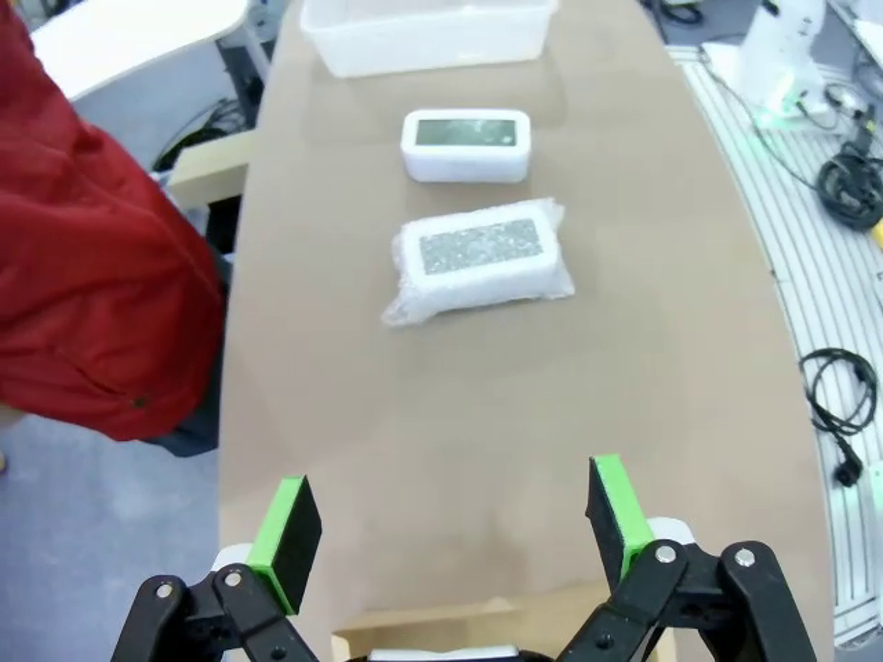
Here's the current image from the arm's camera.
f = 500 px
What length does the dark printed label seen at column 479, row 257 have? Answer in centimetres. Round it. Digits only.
11
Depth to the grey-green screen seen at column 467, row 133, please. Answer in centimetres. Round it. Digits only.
51
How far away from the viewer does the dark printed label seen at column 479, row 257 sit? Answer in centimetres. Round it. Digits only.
44
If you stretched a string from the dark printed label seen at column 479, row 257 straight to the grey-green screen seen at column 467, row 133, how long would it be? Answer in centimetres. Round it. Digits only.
16
